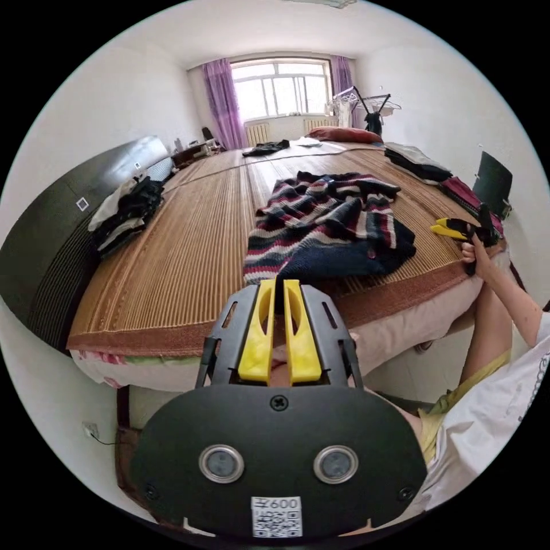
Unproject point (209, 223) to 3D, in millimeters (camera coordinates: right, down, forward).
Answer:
(-285, -241, 627)

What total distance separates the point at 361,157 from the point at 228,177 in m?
1.03

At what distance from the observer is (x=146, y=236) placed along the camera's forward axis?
67.7cm

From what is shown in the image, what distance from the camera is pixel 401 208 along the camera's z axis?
521mm

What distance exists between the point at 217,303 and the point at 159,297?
0.21 metres

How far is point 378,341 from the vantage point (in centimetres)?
31.5

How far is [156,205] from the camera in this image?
869 millimetres

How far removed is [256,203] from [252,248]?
0.31 meters

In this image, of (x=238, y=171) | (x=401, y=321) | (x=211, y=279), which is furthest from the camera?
(x=238, y=171)

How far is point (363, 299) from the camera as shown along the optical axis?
338mm

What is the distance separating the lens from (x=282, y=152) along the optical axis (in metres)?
1.26

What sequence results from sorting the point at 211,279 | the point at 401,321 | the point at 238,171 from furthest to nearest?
the point at 238,171 > the point at 211,279 > the point at 401,321

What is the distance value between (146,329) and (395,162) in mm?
1635

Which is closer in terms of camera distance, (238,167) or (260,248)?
(260,248)

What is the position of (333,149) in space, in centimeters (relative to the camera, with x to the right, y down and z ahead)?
(52.3, -119.4, 114.7)

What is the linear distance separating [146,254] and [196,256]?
30.3 centimetres

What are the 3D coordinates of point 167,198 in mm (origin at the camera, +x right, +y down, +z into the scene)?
(-847, -627, 985)

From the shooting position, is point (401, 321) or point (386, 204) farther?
point (386, 204)

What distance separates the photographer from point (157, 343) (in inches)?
12.80

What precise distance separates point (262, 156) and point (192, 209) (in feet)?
3.24

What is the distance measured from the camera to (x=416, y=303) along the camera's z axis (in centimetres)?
31.7

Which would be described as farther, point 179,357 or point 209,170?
point 209,170

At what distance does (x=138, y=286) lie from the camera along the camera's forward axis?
459mm
